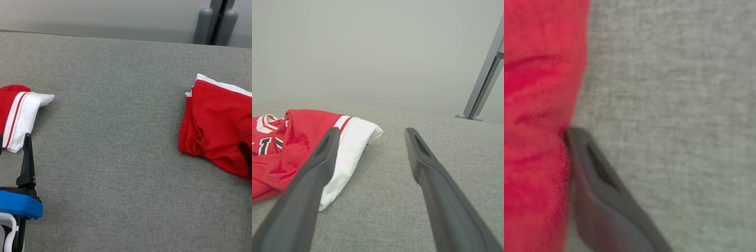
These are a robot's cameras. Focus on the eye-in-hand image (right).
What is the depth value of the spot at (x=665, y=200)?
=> 3.8 in from the camera.
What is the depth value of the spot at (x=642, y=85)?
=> 3.9 in from the camera.
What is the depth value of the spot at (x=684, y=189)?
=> 3.9 in from the camera.
